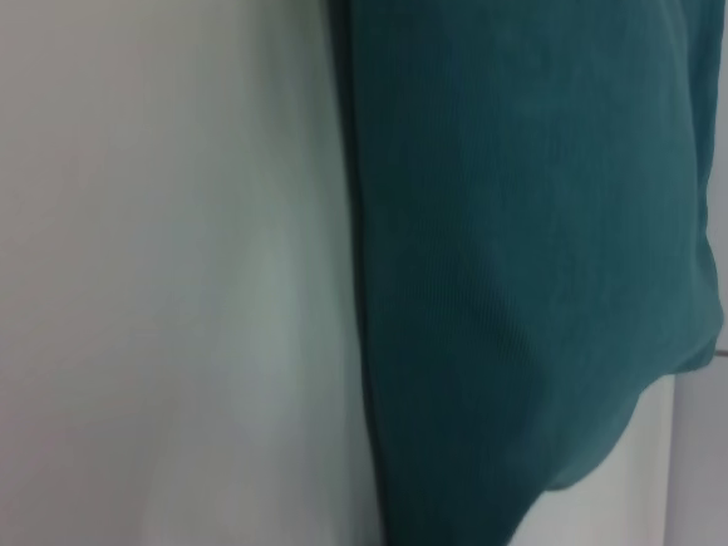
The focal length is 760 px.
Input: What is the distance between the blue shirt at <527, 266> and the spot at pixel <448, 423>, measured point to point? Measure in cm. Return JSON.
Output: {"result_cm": 4.0}
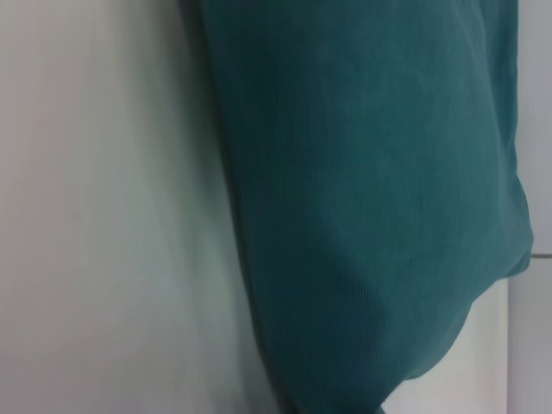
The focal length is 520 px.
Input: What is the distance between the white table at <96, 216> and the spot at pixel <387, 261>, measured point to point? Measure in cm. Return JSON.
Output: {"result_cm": 8.3}
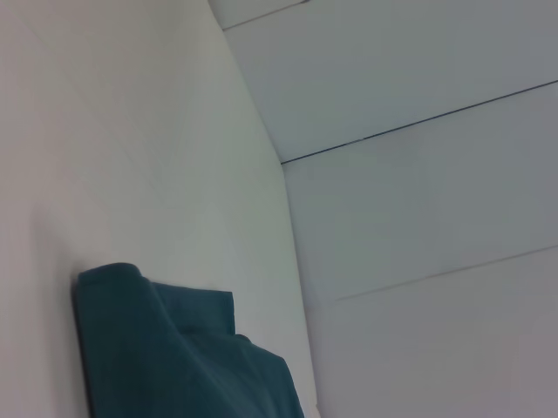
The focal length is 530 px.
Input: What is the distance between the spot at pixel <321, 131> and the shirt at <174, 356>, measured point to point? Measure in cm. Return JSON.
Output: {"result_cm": 92.4}
